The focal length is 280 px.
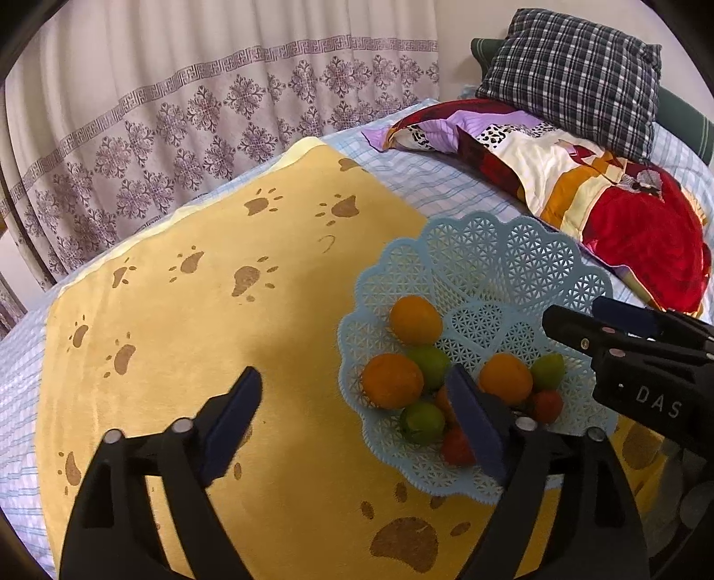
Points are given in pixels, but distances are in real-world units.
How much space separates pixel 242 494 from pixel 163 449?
147 millimetres

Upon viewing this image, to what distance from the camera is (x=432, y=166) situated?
1.368 feet

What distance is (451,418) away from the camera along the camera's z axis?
0.505 ft

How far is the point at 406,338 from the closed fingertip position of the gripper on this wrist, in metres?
0.08

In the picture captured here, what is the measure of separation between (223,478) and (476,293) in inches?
10.30

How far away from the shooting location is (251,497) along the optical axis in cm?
15.0

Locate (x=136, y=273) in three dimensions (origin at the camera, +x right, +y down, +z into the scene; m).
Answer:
(-0.336, -0.033, 0.324)

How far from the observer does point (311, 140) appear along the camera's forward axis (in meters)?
0.43

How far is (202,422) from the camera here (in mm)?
68

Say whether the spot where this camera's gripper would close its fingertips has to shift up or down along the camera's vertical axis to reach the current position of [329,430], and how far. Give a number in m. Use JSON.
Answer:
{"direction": "down", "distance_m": 0.063}

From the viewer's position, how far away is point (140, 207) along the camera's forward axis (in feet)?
2.04

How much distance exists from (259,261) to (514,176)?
0.34 m

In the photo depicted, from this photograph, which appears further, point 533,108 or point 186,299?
point 533,108

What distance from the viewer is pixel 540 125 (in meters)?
0.39

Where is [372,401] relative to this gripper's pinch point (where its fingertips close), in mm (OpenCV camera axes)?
(11, 30, 28)

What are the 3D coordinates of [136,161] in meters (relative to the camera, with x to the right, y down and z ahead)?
(-0.621, -0.379, 0.527)

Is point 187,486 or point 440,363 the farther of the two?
point 440,363

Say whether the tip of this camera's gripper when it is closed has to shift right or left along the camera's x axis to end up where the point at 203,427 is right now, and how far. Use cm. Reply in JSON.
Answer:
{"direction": "left", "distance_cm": 4.5}

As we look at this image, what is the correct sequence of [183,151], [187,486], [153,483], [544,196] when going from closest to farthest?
1. [187,486]
2. [153,483]
3. [544,196]
4. [183,151]

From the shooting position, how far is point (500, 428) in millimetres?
68

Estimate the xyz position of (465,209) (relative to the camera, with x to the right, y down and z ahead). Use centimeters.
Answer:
(14.7, -11.4, 33.2)

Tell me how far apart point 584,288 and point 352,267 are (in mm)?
220

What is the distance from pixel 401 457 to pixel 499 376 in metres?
0.08

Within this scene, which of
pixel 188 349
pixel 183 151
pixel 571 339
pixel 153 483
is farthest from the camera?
pixel 183 151

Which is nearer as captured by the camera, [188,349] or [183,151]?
[188,349]

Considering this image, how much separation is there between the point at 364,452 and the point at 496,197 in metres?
0.36

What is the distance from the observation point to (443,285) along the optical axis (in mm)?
229
